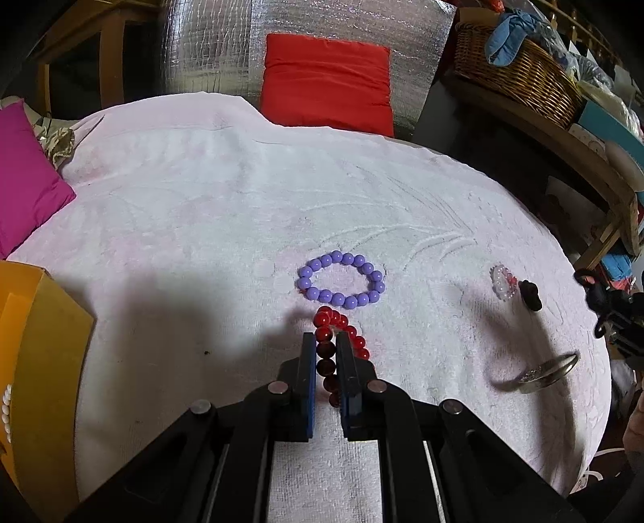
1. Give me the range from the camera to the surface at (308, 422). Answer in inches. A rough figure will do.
3 in.
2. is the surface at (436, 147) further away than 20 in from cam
Yes.
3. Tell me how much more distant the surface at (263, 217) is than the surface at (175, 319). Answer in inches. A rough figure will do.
3 in.
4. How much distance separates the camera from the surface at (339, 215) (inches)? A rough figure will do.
10 in.
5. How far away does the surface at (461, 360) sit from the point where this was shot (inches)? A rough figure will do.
6 in.
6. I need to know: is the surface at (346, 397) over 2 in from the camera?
Yes.
